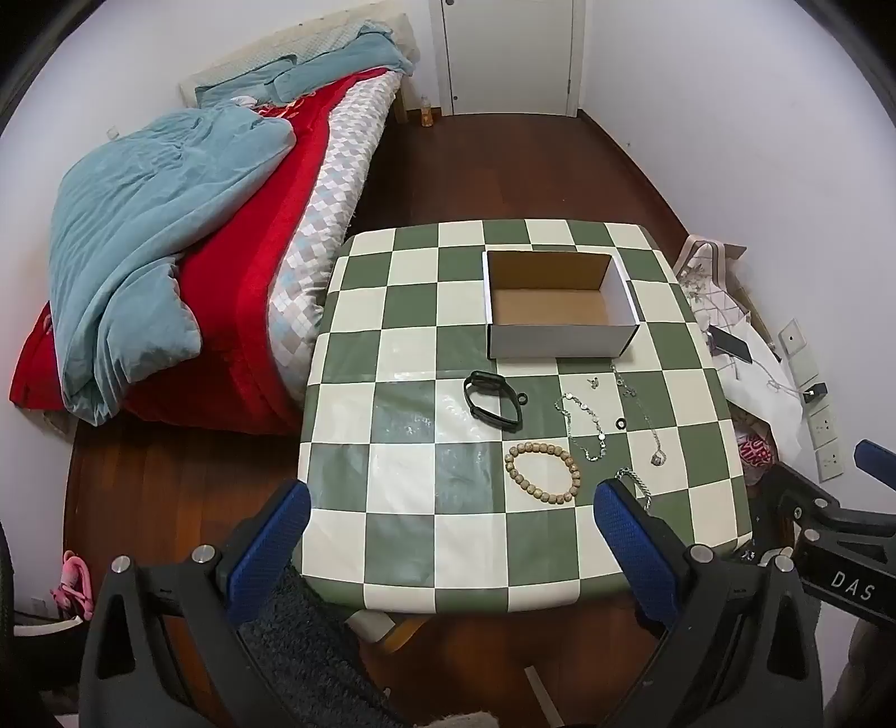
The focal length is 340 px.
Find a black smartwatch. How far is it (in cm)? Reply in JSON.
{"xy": [486, 382], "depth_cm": 39.0}
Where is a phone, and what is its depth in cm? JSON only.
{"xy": [723, 342], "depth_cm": 67.7}
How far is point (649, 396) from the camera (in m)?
0.389
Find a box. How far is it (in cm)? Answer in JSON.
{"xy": [555, 304], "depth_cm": 46.1}
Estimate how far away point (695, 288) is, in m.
0.760
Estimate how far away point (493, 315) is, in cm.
45.8
